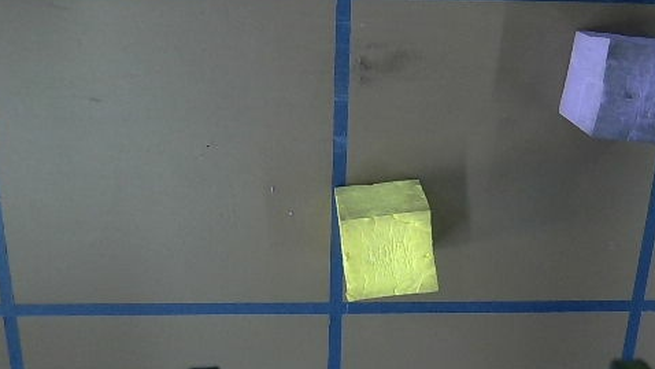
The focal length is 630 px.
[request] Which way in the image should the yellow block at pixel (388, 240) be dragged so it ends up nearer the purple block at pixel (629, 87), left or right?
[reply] Right.
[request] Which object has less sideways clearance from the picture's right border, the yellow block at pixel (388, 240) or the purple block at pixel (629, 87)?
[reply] The purple block.
